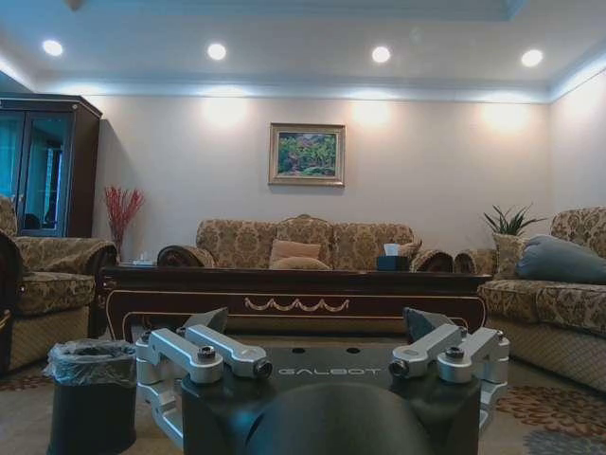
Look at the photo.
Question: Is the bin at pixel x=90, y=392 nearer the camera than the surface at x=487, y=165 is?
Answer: Yep

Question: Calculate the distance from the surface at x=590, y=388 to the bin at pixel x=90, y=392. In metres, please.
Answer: Approximately 2.058 m.

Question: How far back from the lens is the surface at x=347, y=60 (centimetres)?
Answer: Roughly 369.8 cm.

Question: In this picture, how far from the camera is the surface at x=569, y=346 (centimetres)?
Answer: Estimated at 169.2 cm.

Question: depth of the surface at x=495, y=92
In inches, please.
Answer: The surface at x=495, y=92 sits about 159.0 in away.

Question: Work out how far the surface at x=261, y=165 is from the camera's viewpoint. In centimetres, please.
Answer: Its depth is about 395.1 cm.

